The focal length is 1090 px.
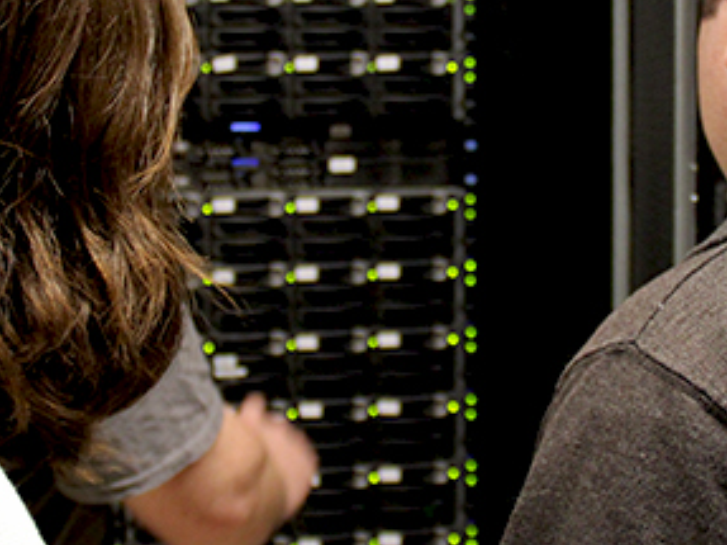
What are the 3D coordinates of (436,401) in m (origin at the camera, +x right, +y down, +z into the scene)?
(0.13, 0.21, 1.86)

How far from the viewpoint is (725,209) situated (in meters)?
1.41

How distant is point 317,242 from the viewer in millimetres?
1804

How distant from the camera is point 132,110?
76 centimetres

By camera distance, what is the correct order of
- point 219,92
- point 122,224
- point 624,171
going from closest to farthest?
point 122,224, point 624,171, point 219,92

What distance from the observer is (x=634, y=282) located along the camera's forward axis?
4.06 feet

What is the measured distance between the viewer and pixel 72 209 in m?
0.76

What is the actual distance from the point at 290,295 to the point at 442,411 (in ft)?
1.06

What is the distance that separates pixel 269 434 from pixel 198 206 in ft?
1.40

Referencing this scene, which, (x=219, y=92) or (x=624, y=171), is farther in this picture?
(x=219, y=92)

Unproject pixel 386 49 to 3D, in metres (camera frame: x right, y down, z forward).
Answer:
(0.04, -0.37, 1.78)

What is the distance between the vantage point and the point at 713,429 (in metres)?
0.67

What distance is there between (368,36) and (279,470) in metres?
0.71

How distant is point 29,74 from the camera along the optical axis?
0.70 m

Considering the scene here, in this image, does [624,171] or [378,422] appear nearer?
[624,171]

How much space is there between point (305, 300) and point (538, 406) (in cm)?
42

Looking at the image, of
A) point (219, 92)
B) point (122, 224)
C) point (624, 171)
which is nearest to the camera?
point (122, 224)

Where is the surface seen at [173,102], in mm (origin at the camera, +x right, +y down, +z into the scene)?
(-138, -125, 803)

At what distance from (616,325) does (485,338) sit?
1089mm

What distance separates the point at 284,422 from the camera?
170cm

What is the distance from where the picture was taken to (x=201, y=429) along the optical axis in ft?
4.23

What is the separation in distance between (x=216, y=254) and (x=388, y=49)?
438mm
